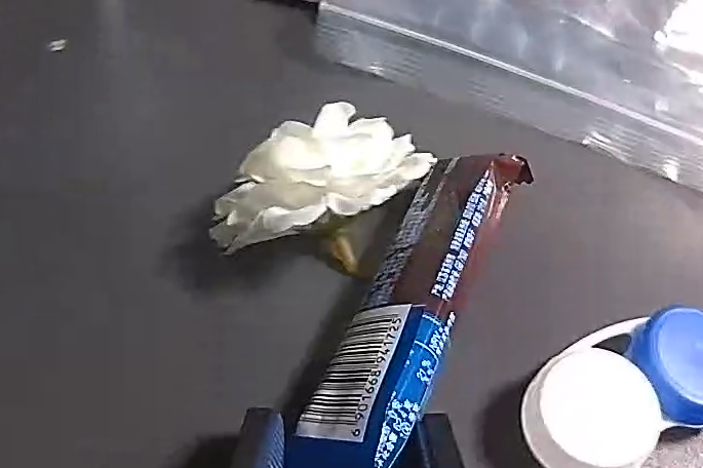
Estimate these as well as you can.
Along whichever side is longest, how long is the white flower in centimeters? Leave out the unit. 4.7
